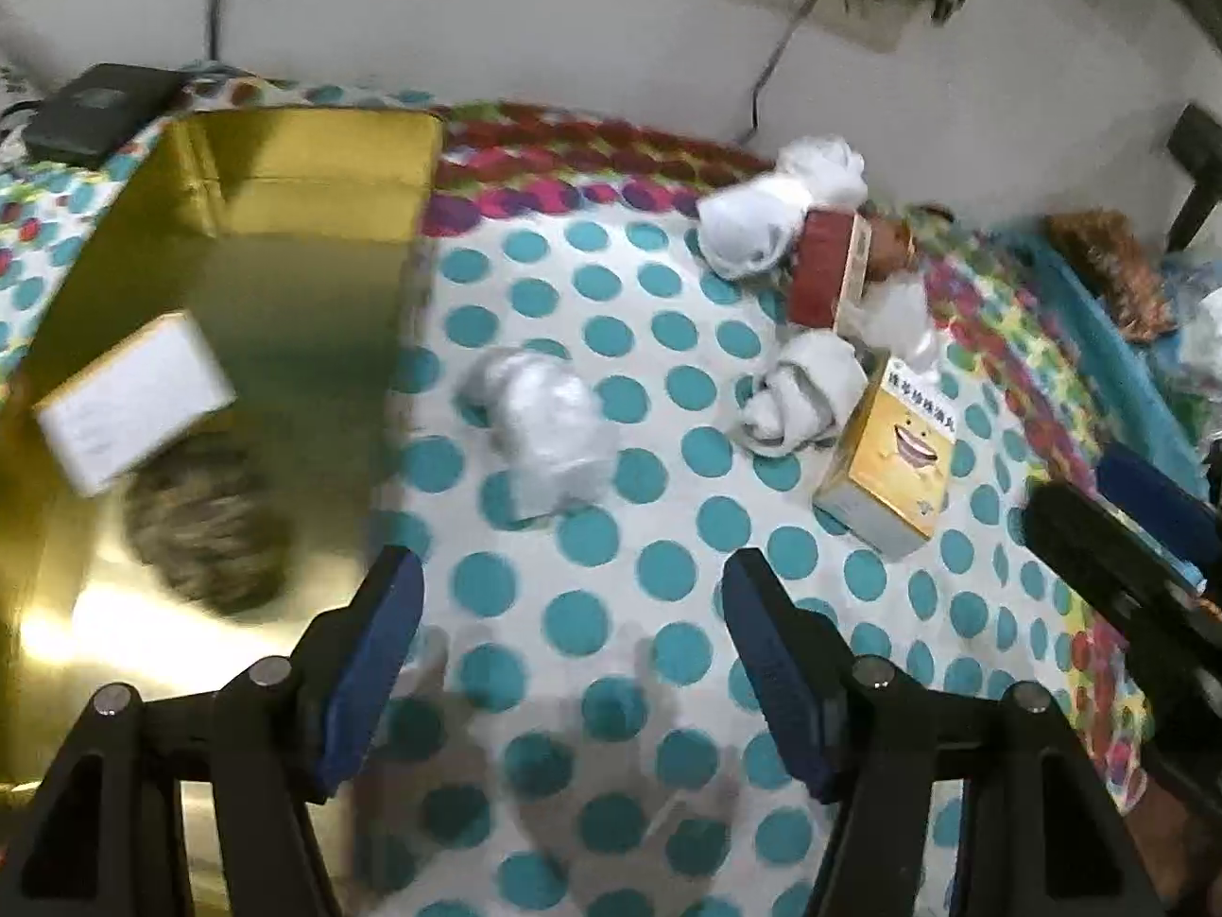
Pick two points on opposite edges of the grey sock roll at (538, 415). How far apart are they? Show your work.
Actual span ≈ 6.8 cm
Endpoints: (506, 347), (582, 507)
Span in pixels = √((582 − 506)² + (507 − 347)²) = 177 px
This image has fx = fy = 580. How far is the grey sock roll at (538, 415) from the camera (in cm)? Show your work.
Distance = focal length × actual span / span in pixels = 580 × 6.8 / 177 = 22.3 cm
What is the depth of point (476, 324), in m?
0.262
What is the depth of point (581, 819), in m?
0.160
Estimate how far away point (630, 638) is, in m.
0.199
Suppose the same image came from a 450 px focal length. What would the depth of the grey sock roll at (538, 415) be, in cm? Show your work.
Distance = focal length × actual span / span in pixels = 450 × 6.8 / 177 = 17.3 cm
